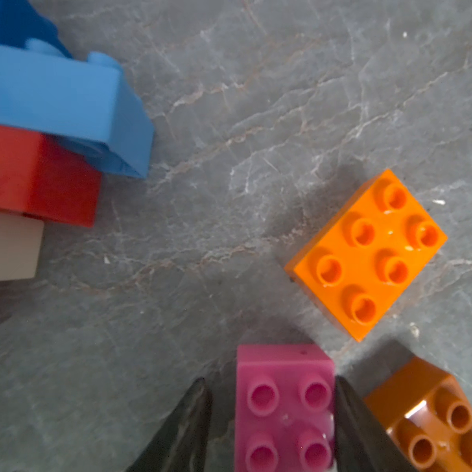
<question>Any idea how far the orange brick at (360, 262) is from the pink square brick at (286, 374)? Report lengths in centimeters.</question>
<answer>~4.2 centimetres</answer>
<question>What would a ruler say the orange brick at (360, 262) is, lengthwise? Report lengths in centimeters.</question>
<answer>~4.8 centimetres</answer>
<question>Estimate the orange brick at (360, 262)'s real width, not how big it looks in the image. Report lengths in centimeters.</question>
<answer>~3.2 centimetres</answer>
